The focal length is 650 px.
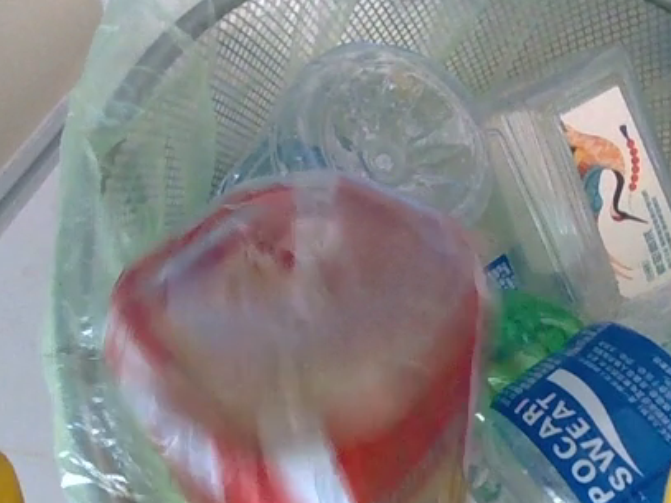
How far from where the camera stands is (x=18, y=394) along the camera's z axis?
399 millimetres

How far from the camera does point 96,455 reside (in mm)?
129

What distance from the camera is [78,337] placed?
141mm

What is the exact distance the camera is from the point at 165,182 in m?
0.192

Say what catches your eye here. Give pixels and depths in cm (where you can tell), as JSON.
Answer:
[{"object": "green bottle", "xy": [528, 327], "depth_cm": 25.0}, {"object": "clear bottle", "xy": [380, 129]}, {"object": "red-labelled bottle", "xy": [297, 393]}, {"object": "Pocari Sweat bottle", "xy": [610, 459], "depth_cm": 17.7}]

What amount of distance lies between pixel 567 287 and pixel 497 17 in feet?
0.352

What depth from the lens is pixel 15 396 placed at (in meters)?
0.398

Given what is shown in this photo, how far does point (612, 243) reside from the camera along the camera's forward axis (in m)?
0.232

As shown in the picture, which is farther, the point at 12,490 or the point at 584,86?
the point at 584,86

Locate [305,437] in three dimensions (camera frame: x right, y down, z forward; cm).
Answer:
(-0.5, 3.4, 11.9)

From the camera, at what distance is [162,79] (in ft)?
0.584

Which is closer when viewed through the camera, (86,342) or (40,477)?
(86,342)

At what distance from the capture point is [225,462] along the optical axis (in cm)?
12.0

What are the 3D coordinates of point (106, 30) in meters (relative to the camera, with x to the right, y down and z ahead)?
(-0.062, -0.060, 0.174)

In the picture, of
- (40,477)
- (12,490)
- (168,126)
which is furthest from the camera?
(40,477)

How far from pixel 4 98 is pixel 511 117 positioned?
15.49 inches

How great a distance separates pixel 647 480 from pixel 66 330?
0.497 feet

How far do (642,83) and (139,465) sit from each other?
0.227m
